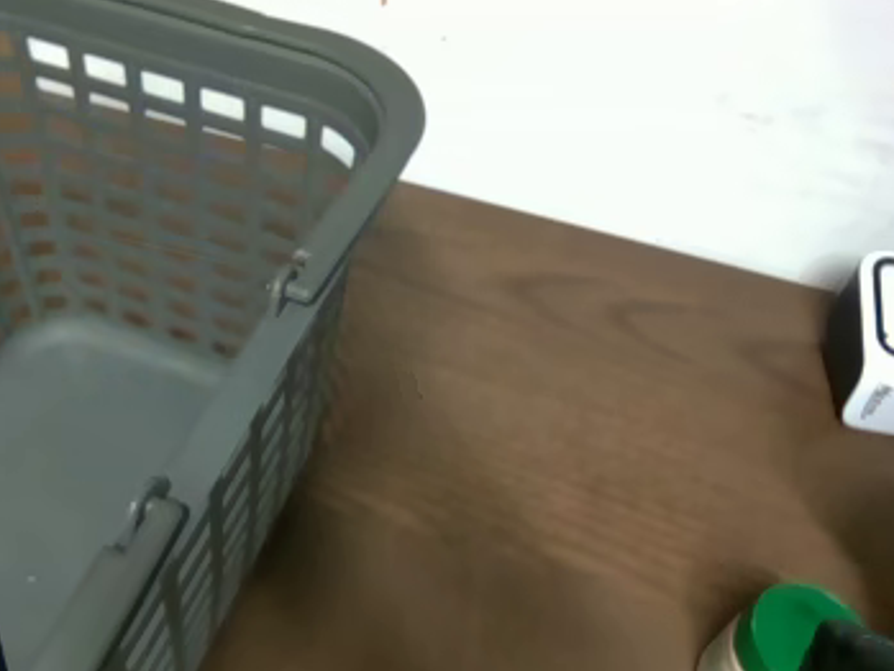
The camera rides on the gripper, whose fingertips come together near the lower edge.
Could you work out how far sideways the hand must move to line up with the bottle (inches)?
7.5 right
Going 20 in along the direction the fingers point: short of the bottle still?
No.
